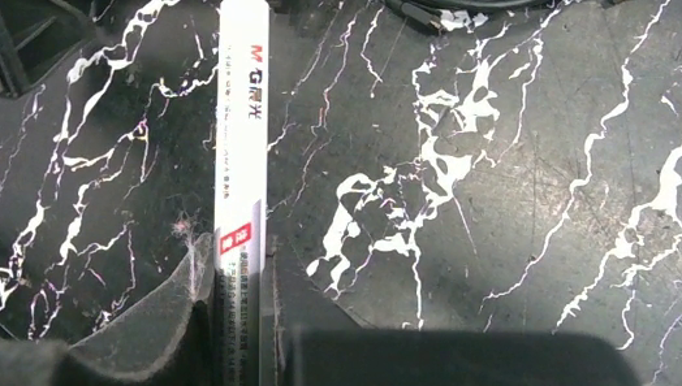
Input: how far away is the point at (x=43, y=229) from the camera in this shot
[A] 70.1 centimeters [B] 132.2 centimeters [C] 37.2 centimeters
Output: [C]
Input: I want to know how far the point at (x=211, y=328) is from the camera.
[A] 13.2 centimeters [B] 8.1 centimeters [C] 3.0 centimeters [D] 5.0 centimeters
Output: [B]
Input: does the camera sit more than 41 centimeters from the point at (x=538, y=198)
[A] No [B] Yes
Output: [A]
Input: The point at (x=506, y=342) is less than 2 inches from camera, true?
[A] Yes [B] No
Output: [A]
